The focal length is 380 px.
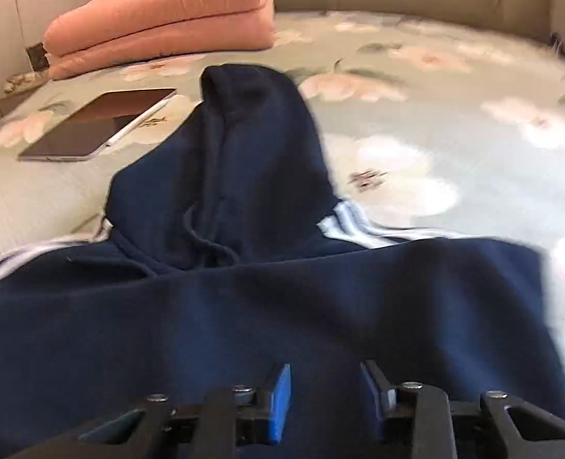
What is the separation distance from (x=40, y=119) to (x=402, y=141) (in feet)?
2.162

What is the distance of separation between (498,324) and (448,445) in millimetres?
172

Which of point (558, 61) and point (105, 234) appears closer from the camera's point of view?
point (105, 234)

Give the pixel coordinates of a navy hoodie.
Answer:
(236, 319)

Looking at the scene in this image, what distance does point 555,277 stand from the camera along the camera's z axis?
25.9cm

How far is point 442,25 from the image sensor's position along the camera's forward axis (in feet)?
3.898

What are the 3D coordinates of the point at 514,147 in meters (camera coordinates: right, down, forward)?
(0.309, -0.121, 0.448)

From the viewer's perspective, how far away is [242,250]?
29.2cm

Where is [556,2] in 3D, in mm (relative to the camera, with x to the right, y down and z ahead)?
(1225, -1134, 1232)

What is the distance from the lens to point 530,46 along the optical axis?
44.08 inches

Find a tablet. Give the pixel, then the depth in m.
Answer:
(101, 123), 0.547 m

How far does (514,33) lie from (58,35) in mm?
1597

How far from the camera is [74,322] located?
202mm

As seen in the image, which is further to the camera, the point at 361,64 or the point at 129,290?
the point at 361,64

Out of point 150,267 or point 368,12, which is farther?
point 368,12

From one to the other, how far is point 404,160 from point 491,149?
0.138 m

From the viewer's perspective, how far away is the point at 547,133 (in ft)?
1.632

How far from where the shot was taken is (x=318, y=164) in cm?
35.5

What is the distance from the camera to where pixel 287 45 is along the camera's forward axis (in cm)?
85.6
